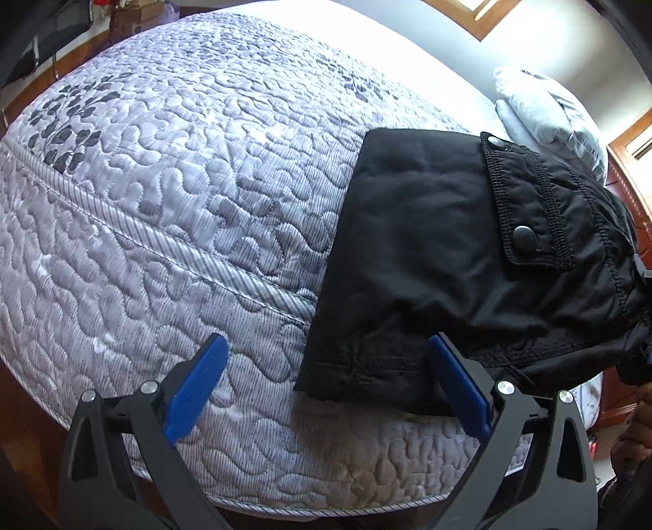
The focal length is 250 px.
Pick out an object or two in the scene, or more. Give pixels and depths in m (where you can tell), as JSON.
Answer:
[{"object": "quilted bed", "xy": [183, 183], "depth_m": 0.157}, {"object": "grey pillow", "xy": [546, 109]}]

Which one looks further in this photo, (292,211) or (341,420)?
(292,211)

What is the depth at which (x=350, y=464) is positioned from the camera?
138 millimetres

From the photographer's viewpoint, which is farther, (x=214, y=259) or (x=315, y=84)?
(x=315, y=84)

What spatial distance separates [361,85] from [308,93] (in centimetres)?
15.8

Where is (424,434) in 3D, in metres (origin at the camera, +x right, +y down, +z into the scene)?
(0.083, 0.143, 0.169)

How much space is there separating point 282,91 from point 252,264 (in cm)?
23.4

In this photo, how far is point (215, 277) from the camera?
0.151m

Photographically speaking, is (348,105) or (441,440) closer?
(441,440)

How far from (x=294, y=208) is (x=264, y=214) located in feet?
0.080

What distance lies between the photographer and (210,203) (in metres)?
0.162

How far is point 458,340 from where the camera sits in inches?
4.62

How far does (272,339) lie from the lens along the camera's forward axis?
153 mm

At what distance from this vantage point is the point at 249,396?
0.437ft

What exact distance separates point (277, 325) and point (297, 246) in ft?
0.190

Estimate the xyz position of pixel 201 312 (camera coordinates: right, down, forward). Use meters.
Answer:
(-0.079, 0.027, 0.141)

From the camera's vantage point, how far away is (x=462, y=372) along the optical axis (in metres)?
0.078

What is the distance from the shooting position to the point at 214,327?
14.1 centimetres
